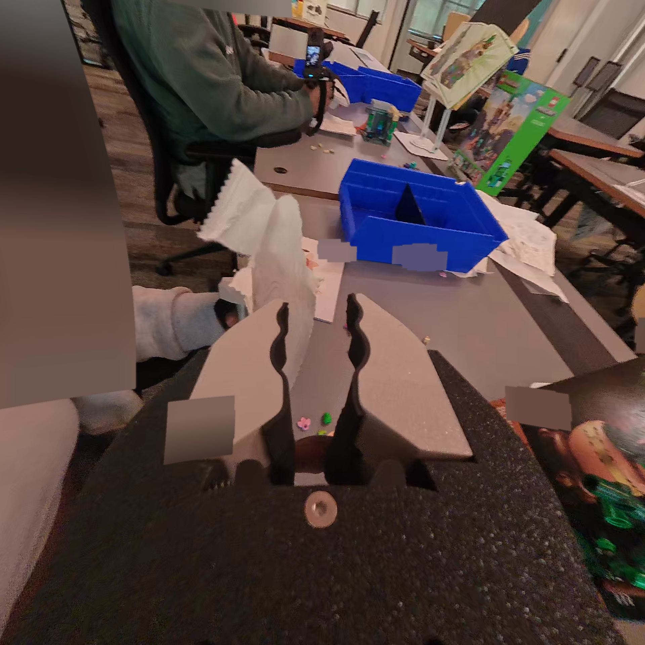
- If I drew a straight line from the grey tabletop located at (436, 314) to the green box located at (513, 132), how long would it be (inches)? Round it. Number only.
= 26
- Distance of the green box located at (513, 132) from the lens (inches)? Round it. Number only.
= 29
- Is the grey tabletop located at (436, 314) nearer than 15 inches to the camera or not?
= Nope.
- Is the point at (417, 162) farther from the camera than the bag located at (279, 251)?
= Yep.
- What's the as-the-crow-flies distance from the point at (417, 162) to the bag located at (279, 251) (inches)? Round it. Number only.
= 40
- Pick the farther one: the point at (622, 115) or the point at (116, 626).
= point at (622, 115)
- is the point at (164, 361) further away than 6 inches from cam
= Yep.
